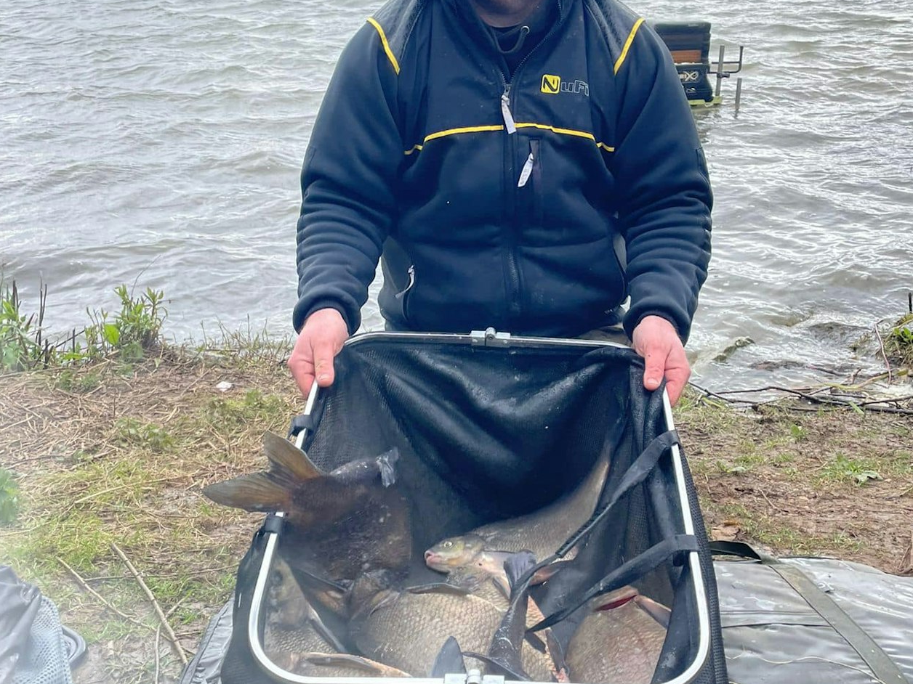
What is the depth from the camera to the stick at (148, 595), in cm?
275.4
